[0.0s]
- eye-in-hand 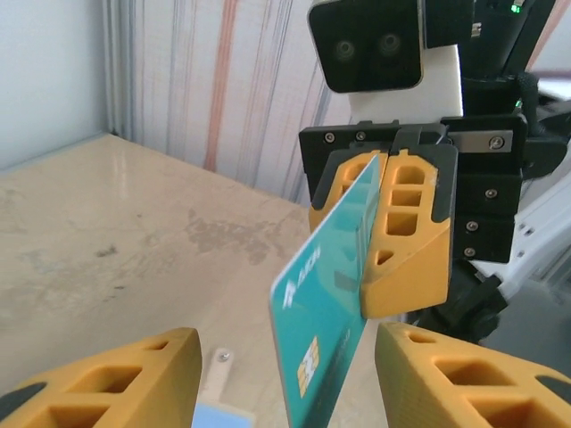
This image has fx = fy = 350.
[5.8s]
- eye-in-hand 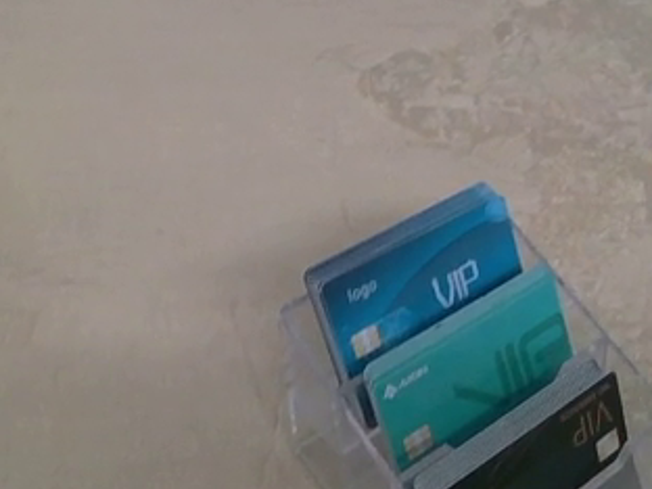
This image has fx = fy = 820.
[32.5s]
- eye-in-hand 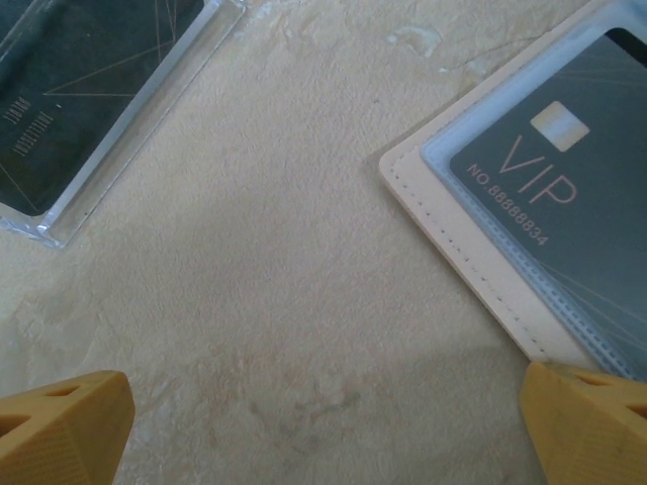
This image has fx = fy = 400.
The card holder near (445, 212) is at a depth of 104 millimetres.
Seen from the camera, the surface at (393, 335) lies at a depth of 104 millimetres.
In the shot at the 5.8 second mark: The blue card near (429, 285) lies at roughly 293 millimetres from the camera.
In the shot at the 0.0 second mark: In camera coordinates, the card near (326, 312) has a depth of 82 millimetres.
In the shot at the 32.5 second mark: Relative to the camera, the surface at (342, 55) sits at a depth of 121 millimetres.
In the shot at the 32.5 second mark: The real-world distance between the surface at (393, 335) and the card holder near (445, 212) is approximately 35 millimetres.
